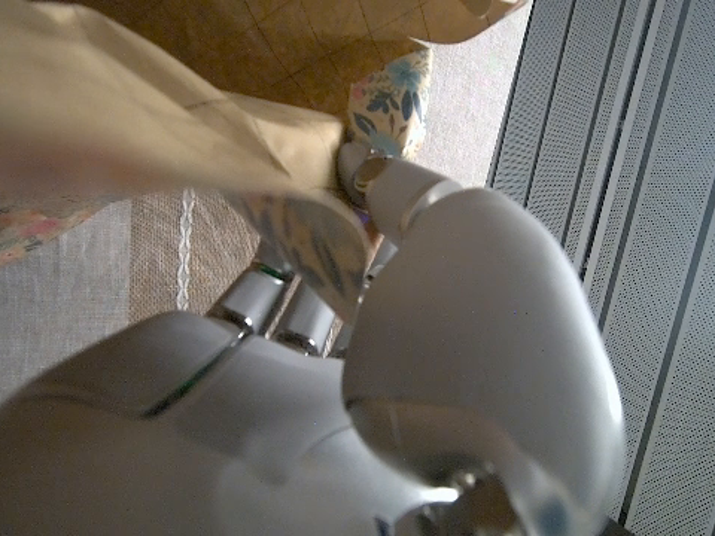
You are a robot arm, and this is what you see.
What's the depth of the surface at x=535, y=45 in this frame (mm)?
1319mm
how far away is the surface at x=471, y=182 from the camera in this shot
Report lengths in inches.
27.2in
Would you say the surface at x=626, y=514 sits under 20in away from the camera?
No
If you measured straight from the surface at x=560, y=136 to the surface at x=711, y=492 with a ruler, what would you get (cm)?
114.5cm
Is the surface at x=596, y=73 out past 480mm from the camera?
Yes
